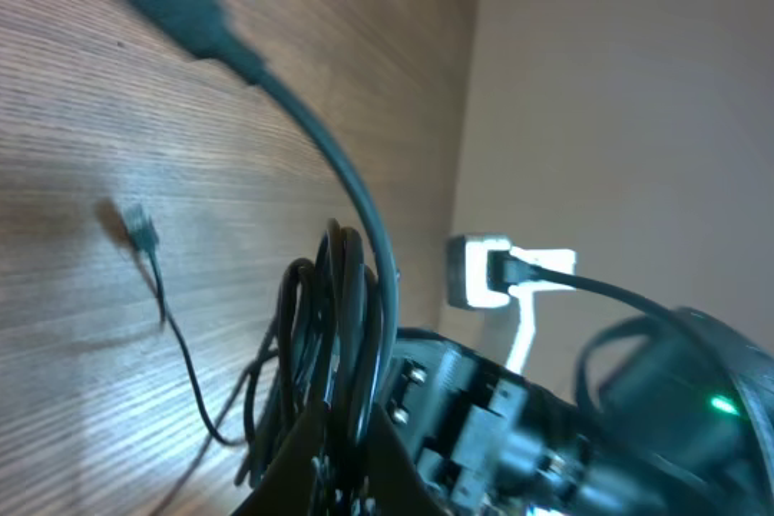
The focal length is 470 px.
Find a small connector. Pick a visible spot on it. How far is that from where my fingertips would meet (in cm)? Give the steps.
Where the fingertips would meet: at (343, 424), depth ~ 9.5 cm
Small connector: at (138, 222), depth ~ 26.8 cm
Forward = object depth - fingertip depth = 26.8 - 9.5 = 17.3 cm
Right of the fingertips ~ -12.0 cm
Down from the fingertips ~ -5.5 cm
Straight-line distance = sqrt(forward**2 + right**2 + down**2) = sqrt(17.3**2 + (-12.0)**2 + (-5.5)**2) = 21.8 cm
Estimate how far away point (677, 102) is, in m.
0.66
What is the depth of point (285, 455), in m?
0.07
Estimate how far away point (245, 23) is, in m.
0.32
